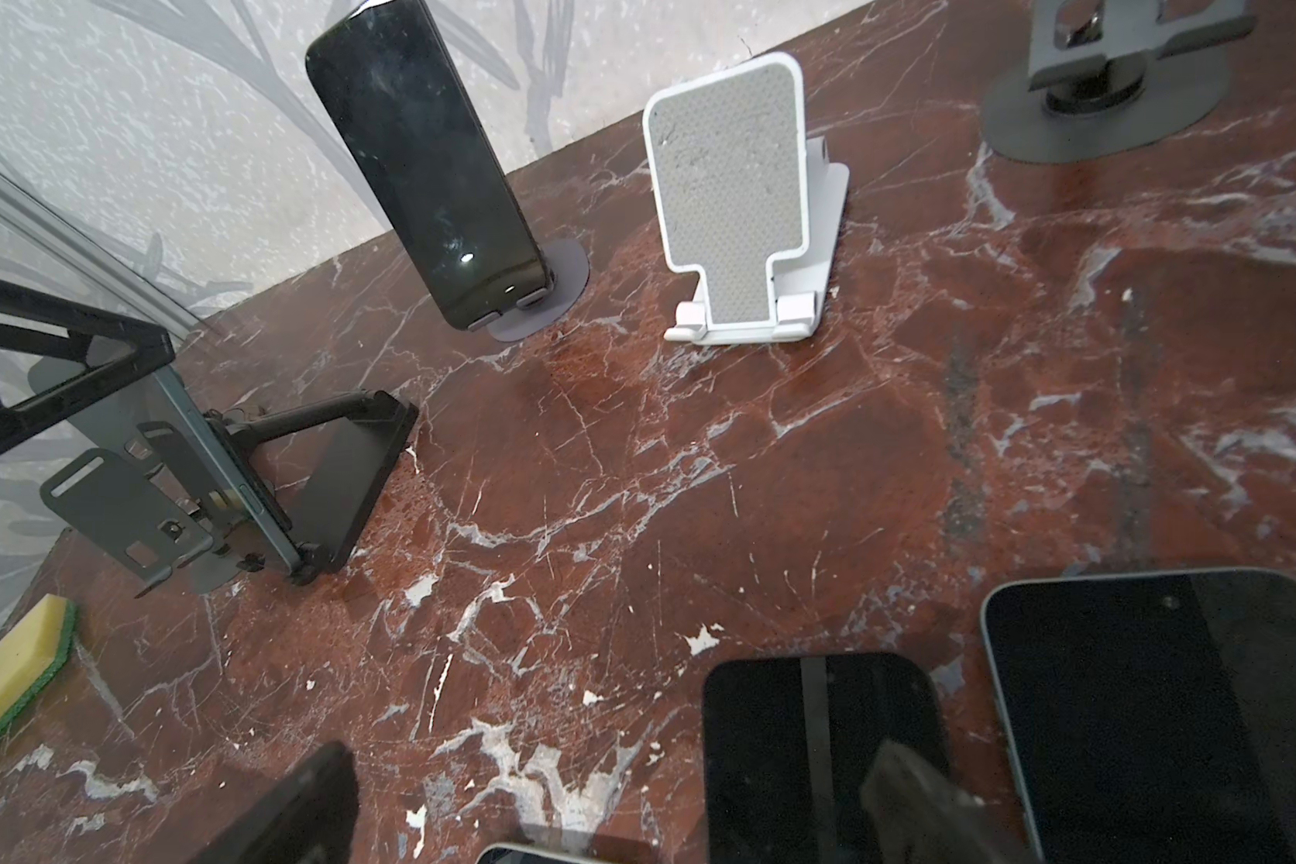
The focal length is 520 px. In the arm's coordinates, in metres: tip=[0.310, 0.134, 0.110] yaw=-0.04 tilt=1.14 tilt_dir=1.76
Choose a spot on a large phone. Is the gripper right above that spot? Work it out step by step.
Large phone: at (1185, 686)
Spot straight below the gripper: (737, 807)
Error right in the picture ≈ 0.117 m
Error up in the picture ≈ 0.020 m
Picture right, in the arm's axes = (cos(yaw), sin(yaw)) = (cos(-0.04), sin(-0.04)) = (0.999, -0.040)
Picture up, in the arm's axes = (-sin(yaw), cos(yaw)) = (0.040, 0.999)
Move = error right · picture right + error up · picture up = 0.117 · (0.999, -0.040) + 0.020 · (0.040, 0.999) = (0.118, 0.015) m
Target = tip + move = (0.310, 0.134) + (0.118, 0.015) = (0.428, 0.149) m
Length of the move = √(0.118² + 0.015²) = 0.119 m
Lined up (within 0.02 m)? 0.119 ≥ 0.02, so no
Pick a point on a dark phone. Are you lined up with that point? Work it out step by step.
Dark phone: at (379, 66)
Spot straight below the gripper: (737, 807)
Error right in the picture ≈ -0.095 m
Error up in the picture ≈ 0.290 m
Picture right, in the arm's axes = (cos(yaw), sin(yaw)) = (cos(-0.04), sin(-0.04)) = (0.999, -0.040)
Picture up, in the arm's axes = (-sin(yaw), cos(yaw)) = (0.040, 0.999)
Move = error right · picture right + error up · picture up = -0.095 · (0.999, -0.040) + 0.290 · (0.040, 0.999) = (-0.083, 0.294) m
Target = tip + move = (0.310, 0.134) + (-0.083, 0.294) = (0.227, 0.428) m
Length of the move = √((-0.083)² + 0.294²) = 0.305 m
Lined up (within 0.02 m)? 0.305 ≥ 0.02, so no
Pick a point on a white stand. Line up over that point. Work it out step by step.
White stand: at (798, 301)
Spot straight below the gripper: (737, 807)
Error right in the picture ≈ 0.060 m
Error up in the picture ≈ 0.176 m
Picture right, in the arm's axes = (cos(yaw), sin(yaw)) = (cos(-0.04), sin(-0.04)) = (0.999, -0.040)
Picture up, in the arm's axes = (-sin(yaw), cos(yaw)) = (0.040, 0.999)
Move = error right · picture right + error up · picture up = 0.060 · (0.999, -0.040) + 0.176 · (0.040, 0.999) = (0.067, 0.173) m
Target = tip + move = (0.310, 0.134) + (0.067, 0.173) = (0.377, 0.307) m
Length of the move = √(0.067² + 0.173²) = 0.186 m
Lined up to begin with (within 0.02 m)? 0.186 ≥ 0.02, so no
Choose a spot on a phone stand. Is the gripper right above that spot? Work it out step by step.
Phone stand: at (751, 191)
Spot straight below the gripper: (737, 807)
Error right in the picture ≈ 0.053 m
Error up in the picture ≈ 0.197 m
Picture right, in the arm's axes = (cos(yaw), sin(yaw)) = (cos(-0.04), sin(-0.04)) = (0.999, -0.040)
Picture up, in the arm's axes = (-sin(yaw), cos(yaw)) = (0.040, 0.999)
Move = error right · picture right + error up · picture up = 0.053 · (0.999, -0.040) + 0.197 · (0.040, 0.999) = (0.061, 0.195) m
Target = tip + move = (0.310, 0.134) + (0.061, 0.195) = (0.371, 0.329) m
Length of the move = √(0.061² + 0.195²) = 0.204 m
Lined up (within 0.02 m)? 0.204 ≥ 0.02, so no
